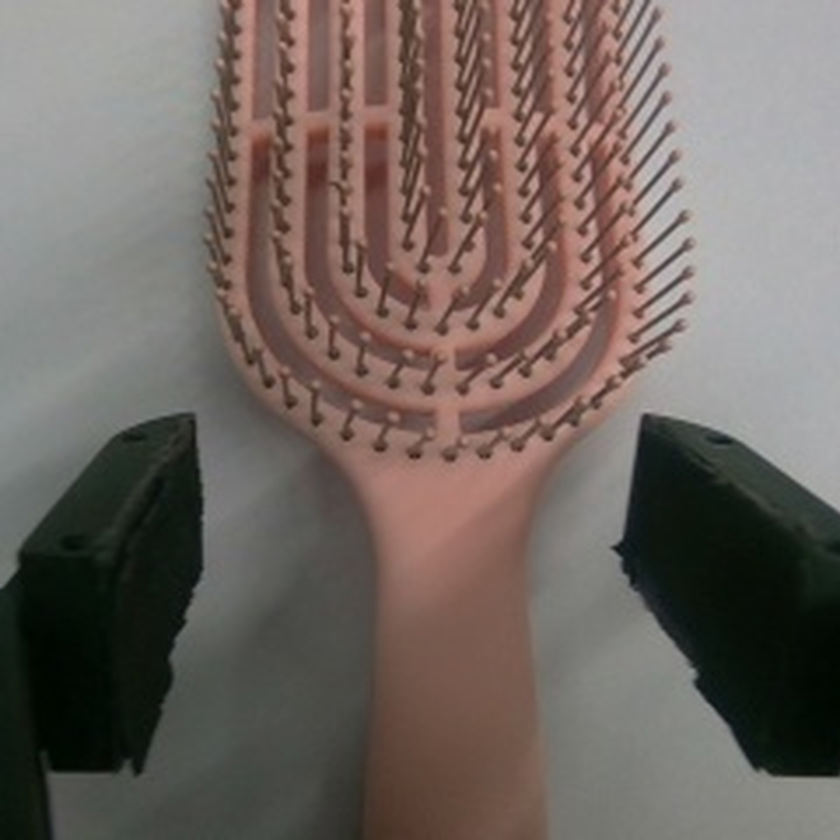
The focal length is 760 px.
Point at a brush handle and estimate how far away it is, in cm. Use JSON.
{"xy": [456, 764], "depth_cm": 8.7}
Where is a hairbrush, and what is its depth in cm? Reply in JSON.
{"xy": [449, 246], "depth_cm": 12.0}
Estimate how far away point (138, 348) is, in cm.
13.3
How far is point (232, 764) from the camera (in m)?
0.12
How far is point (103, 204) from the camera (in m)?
0.14
